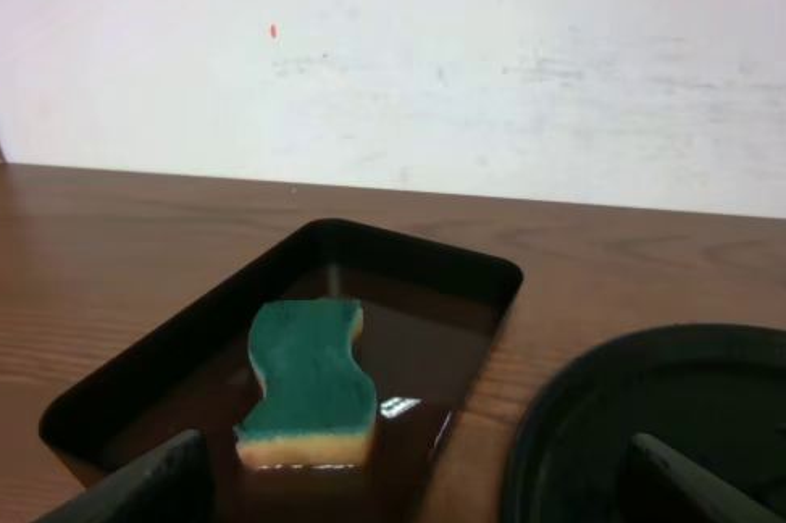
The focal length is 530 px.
- Find the left/right offset of the sponge at (307, 381) relative to the tips of the gripper. Give it in metres. Answer in a sentence.
- The side-to-side move that centers the gripper on the sponge at (307, 381) is 0.062 meters to the left.
